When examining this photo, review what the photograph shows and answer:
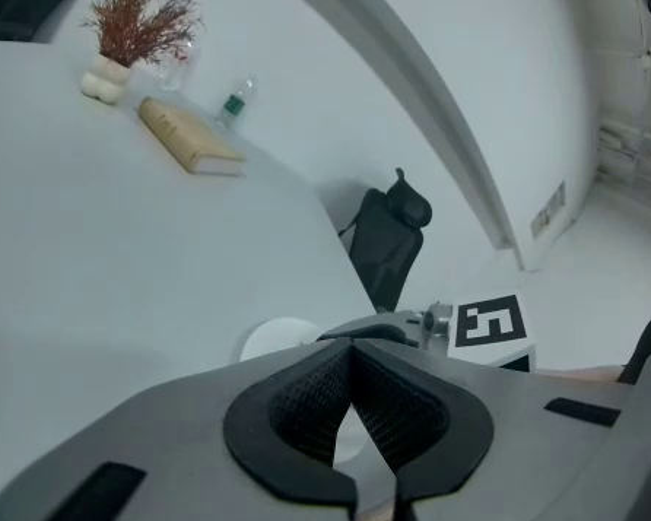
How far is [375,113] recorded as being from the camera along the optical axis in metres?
0.814

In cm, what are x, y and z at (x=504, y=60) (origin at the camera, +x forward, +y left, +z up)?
(58.3, -82.7, 91.8)

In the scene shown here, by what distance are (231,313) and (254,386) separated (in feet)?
0.542

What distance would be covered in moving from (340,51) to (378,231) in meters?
0.748

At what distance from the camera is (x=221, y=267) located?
251 mm

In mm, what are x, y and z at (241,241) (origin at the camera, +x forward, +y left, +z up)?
(316, 124, 26)

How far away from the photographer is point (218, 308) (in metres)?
0.209

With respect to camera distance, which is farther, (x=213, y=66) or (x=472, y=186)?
(x=472, y=186)

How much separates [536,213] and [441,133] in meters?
1.254

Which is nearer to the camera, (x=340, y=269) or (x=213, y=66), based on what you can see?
(x=340, y=269)

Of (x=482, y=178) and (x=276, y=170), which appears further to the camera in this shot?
(x=482, y=178)

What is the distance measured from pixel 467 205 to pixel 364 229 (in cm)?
96.0

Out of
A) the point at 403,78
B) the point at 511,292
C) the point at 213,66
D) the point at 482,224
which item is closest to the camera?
the point at 511,292

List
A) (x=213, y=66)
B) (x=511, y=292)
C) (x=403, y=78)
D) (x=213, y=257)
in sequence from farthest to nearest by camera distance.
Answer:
(x=403, y=78) > (x=213, y=66) > (x=213, y=257) > (x=511, y=292)

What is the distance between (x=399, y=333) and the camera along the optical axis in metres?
0.220

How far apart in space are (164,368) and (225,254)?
16.2cm

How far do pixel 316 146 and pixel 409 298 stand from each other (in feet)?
4.612

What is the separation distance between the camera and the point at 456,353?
13.5cm

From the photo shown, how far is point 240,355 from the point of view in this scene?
0.619 feet

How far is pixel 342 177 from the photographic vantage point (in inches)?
38.40

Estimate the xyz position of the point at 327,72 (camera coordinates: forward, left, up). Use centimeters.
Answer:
(67.5, 0.5, 72.4)

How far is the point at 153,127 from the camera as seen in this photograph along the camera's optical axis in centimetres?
32.2

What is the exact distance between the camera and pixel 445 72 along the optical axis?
612mm
